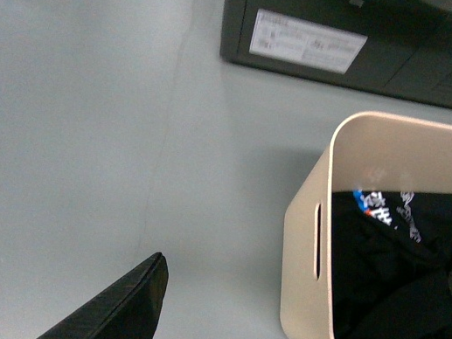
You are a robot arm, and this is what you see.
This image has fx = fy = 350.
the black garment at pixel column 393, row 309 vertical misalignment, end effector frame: down: 0.276 metres
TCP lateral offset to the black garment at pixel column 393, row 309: right: 0.145 metres
